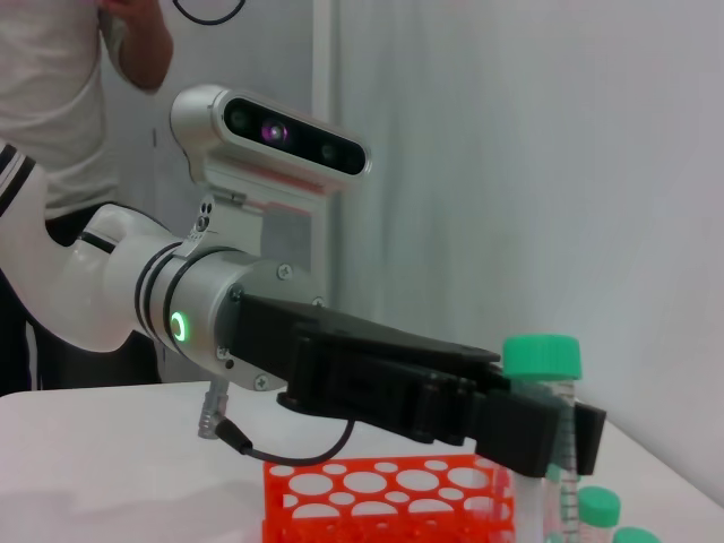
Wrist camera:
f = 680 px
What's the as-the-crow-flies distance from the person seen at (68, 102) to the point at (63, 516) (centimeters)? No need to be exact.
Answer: 70
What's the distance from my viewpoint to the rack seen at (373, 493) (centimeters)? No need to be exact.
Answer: 43
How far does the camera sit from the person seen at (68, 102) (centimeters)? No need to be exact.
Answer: 100
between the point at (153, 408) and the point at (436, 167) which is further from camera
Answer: point at (436, 167)
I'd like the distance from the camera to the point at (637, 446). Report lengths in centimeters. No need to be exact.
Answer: 64
